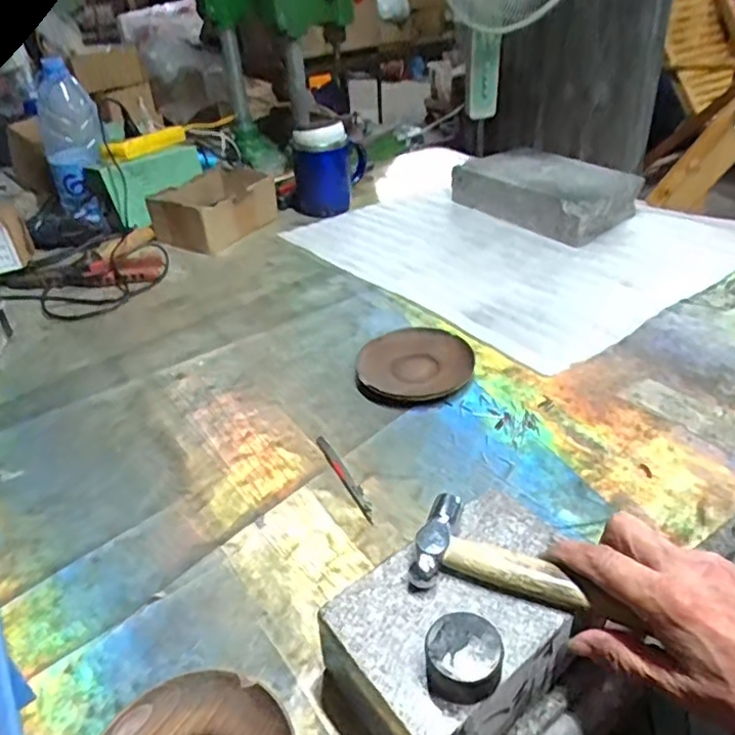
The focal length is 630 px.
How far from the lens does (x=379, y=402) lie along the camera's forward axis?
60.7 centimetres

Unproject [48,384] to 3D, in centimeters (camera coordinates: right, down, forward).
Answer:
(-33.2, 1.8, 65.9)

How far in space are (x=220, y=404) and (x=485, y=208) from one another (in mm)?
557

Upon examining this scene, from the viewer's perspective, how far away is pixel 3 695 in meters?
0.31

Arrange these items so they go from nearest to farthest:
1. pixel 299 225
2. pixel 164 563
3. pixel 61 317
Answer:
pixel 164 563, pixel 61 317, pixel 299 225

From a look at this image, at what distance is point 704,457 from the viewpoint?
520 mm

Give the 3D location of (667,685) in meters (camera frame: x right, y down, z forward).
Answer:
(0.144, 0.152, 0.303)

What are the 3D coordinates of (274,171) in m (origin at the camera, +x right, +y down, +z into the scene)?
(-0.180, -0.380, 1.225)

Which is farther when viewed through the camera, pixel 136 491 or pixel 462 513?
pixel 136 491

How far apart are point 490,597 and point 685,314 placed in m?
0.48

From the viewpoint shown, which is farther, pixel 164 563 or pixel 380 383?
pixel 380 383

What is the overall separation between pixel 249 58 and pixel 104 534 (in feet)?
4.86

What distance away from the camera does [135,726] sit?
361 mm

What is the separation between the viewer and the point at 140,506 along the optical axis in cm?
52.0

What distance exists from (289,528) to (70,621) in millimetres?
159

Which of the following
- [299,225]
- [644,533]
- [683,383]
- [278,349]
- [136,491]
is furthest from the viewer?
[299,225]

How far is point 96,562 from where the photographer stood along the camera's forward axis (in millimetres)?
475

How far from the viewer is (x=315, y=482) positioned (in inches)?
20.48

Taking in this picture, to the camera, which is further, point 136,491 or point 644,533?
point 136,491

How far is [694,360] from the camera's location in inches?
24.84

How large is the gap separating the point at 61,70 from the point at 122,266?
13.98 inches

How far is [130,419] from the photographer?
0.60 meters

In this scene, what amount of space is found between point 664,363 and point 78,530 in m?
0.56
